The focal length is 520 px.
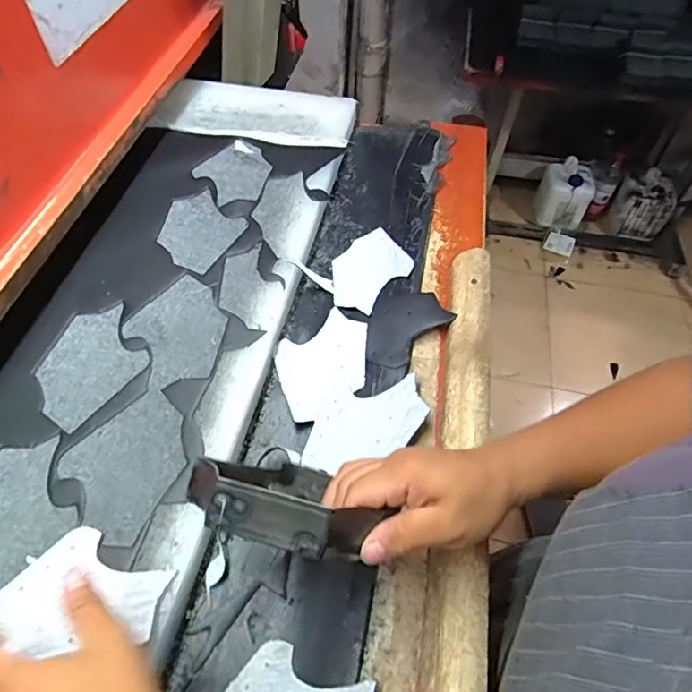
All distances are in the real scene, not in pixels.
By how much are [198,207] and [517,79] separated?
4.080ft

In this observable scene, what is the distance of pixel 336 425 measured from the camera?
1.681 feet

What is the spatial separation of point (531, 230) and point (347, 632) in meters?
1.937

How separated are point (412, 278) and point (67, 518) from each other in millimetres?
416

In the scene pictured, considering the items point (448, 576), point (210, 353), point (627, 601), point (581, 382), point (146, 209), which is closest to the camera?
point (627, 601)

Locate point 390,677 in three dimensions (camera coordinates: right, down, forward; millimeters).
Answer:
(33, 240, 400)

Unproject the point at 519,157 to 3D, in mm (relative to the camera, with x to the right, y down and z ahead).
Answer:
(701, -768, 2032)

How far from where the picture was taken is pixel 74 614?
32.7 centimetres

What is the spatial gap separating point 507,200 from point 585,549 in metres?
2.106

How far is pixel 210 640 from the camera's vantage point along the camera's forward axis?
425 mm

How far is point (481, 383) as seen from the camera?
0.494m

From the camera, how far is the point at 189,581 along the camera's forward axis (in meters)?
0.419

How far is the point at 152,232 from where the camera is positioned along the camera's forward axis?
0.622m

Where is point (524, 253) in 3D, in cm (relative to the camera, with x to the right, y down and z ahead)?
(70.4, -37.1, 202.1)

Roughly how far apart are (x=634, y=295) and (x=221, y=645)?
1.858 m

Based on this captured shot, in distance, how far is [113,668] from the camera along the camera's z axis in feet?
0.990

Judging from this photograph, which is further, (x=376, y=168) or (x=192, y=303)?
(x=376, y=168)

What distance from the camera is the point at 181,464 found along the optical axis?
466mm

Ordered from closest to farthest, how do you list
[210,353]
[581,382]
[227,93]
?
[210,353]
[227,93]
[581,382]

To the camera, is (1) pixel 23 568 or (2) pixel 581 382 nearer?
(1) pixel 23 568

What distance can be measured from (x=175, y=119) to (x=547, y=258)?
163.0cm

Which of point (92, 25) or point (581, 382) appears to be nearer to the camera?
point (92, 25)

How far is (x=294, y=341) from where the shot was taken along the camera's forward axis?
580 millimetres
